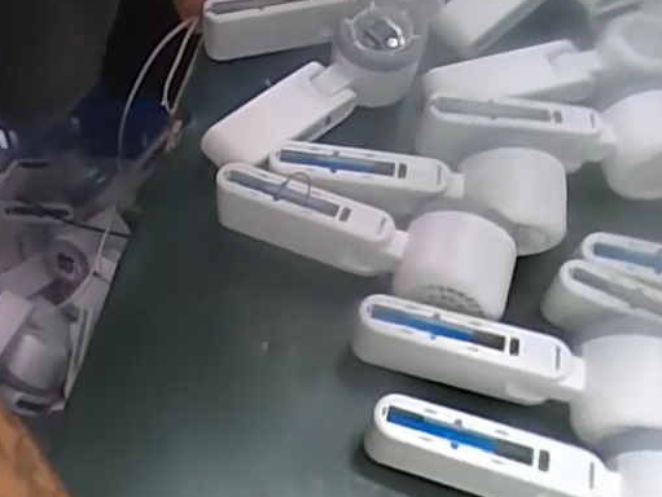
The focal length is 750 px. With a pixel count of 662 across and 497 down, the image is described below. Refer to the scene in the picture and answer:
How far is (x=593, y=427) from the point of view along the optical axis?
392mm

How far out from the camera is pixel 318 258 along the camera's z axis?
0.432m

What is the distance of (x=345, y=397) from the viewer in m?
0.406

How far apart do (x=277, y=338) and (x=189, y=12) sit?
26.7 centimetres

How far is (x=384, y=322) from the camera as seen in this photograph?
389 millimetres

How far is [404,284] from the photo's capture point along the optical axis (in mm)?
407

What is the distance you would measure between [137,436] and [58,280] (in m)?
0.489

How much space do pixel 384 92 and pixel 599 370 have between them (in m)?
0.205

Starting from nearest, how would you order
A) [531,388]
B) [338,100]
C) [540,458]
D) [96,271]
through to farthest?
[540,458] < [531,388] < [338,100] < [96,271]

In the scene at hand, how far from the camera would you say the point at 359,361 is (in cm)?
41.1

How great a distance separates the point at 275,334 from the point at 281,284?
0.029m

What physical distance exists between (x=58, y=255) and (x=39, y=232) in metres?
0.043

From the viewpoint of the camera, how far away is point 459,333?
15.52 inches

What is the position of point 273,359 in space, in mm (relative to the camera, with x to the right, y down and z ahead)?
(-32, 59, 406)

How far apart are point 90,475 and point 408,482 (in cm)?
15.7

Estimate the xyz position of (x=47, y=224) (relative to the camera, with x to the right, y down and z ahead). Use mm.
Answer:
(-315, -26, 792)

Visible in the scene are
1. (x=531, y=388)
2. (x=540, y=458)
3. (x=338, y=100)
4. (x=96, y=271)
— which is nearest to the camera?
(x=540, y=458)

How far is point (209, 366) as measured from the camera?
39.6 cm

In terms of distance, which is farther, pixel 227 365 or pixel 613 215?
pixel 613 215

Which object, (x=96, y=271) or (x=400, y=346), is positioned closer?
(x=400, y=346)

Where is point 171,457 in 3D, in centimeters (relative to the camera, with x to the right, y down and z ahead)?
(-8.1, 10.5, 37.4)

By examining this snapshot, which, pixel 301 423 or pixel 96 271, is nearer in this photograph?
pixel 301 423

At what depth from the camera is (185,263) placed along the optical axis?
16.12 inches
